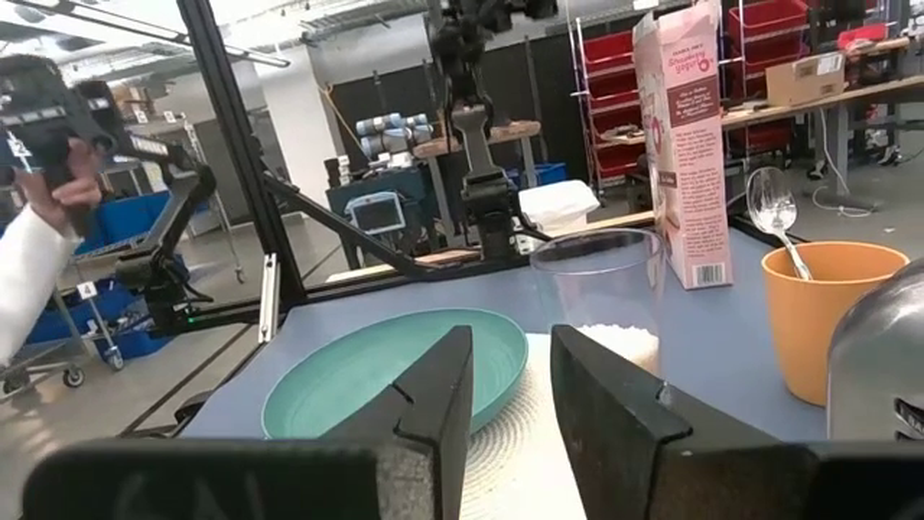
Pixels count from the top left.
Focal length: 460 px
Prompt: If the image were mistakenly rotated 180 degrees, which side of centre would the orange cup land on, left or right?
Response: Left

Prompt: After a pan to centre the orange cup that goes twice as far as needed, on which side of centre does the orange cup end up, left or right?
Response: Left

